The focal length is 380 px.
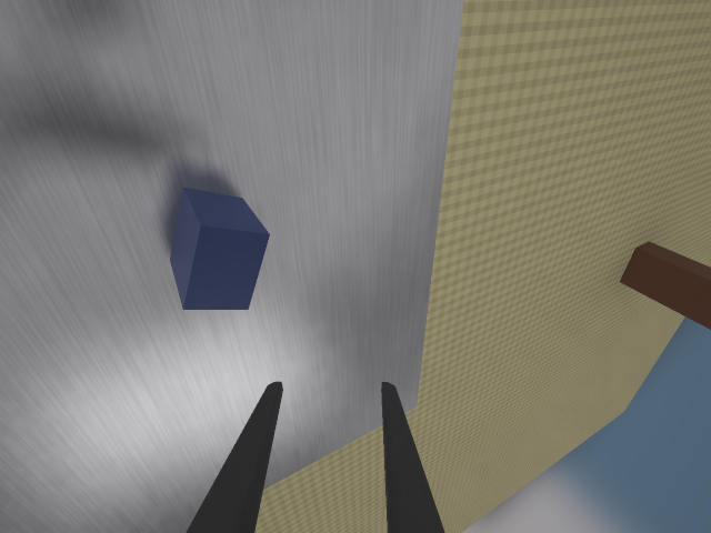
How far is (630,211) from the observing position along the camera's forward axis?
199.4 centimetres

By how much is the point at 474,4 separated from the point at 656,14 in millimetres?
860

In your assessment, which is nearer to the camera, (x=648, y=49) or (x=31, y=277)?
(x=31, y=277)

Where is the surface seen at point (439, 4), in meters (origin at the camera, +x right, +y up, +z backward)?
(0.046, 0.142, -0.204)

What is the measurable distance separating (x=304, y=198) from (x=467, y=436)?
8.631 ft

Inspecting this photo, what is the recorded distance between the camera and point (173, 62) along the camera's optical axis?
159 millimetres

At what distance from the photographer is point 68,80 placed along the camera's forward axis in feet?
0.479

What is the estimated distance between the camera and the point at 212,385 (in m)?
0.260

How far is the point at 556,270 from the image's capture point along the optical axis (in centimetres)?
190.9

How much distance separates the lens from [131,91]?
0.157 m

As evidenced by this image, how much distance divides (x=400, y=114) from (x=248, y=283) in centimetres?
13.5

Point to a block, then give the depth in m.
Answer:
[217, 251], 0.162 m

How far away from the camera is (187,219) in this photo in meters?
0.174

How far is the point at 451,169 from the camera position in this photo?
3.955ft

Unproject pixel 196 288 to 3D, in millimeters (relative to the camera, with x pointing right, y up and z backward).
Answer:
(-70, -10, -165)

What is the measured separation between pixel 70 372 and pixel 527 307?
204.5 cm

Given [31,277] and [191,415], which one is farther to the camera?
[191,415]

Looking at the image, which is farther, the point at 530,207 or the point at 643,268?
the point at 643,268
